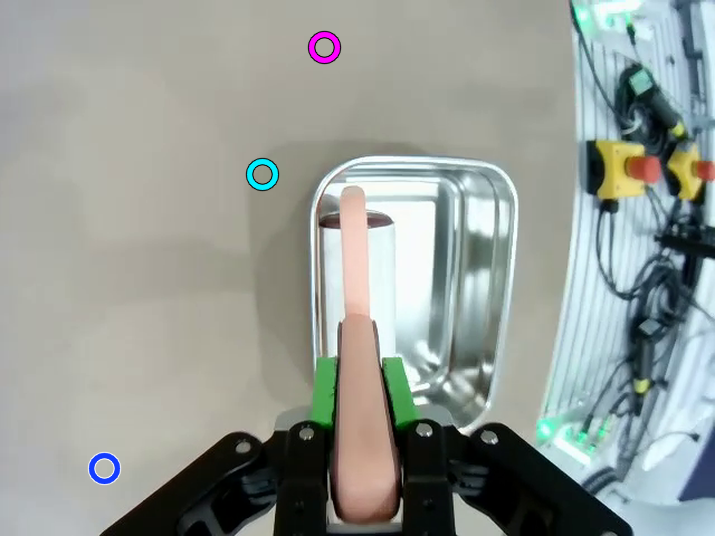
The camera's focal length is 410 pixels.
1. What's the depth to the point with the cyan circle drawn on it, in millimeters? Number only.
239
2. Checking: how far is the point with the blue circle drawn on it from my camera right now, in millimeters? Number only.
251
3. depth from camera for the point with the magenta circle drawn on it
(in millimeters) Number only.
228
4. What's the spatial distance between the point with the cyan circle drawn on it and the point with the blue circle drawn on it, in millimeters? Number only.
258
